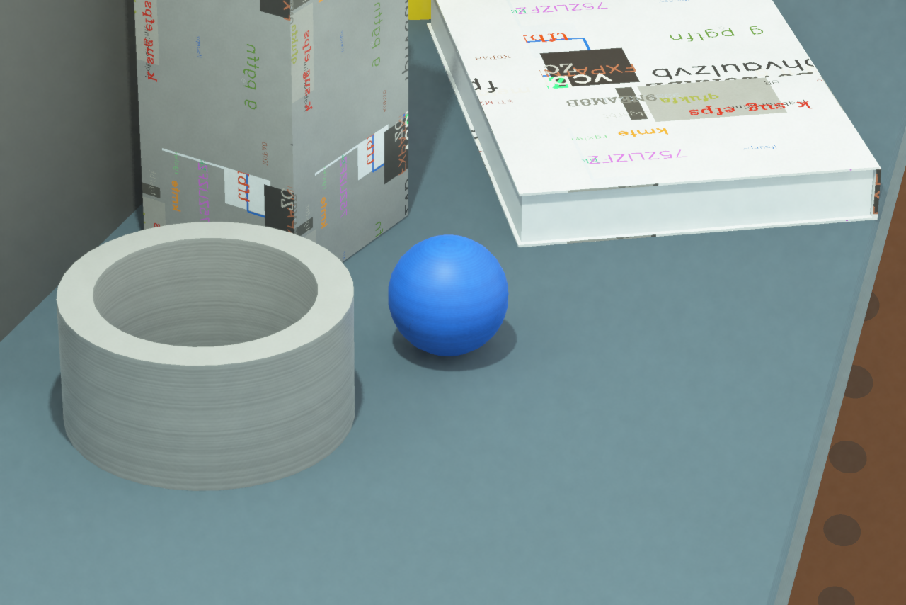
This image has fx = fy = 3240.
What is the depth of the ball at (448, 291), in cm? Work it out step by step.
Physical size ≈ 4.2 cm
Opposite edges: (448, 235), (448, 355)
Size in the image = 355 - 235 = 120 px
Depth = focal length × physical size / size in the image = 3240 × 4.2 / 120 = 113.4 cm
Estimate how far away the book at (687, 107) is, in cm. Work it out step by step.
Physical size ≈ 14.7 cm
Opposite edges: (468, 124), (833, 96)
Size in the image = √((833 - 468)² + (124 - 96)²) = 366 px
Depth = focal length × physical size / size in the image = 3240 × 14.7 / 366 = 130.1 cm
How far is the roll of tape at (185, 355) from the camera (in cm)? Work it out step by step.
Physical size ≈ 9.8 cm
Opposite edges: (60, 357), (353, 354)
Size in the image = √((353 - 60)² + (357 - 354)²) = 293 px
Depth = focal length × physical size / size in the image = 3240 × 9.8 / 293 = 108.4 cm
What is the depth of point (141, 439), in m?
1.07
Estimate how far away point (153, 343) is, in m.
1.06
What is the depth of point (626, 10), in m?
1.36
